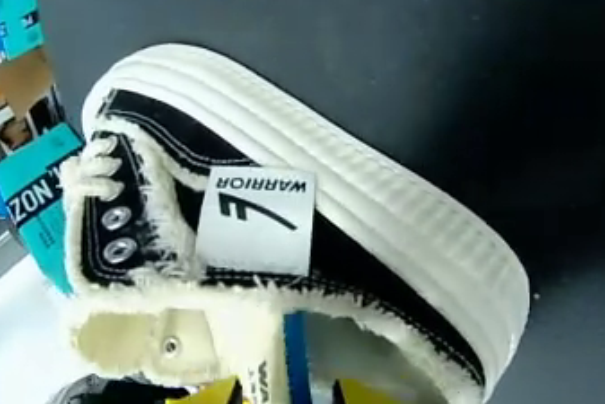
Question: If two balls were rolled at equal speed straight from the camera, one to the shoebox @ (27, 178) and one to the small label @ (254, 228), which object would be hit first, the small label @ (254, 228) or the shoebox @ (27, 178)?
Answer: the small label

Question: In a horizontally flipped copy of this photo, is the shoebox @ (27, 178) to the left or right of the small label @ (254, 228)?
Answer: right

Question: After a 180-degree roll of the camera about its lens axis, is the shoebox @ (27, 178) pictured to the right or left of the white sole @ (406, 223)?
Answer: right

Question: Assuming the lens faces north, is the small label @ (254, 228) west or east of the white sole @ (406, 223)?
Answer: west

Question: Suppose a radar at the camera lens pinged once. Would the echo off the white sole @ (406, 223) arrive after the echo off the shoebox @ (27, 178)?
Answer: no

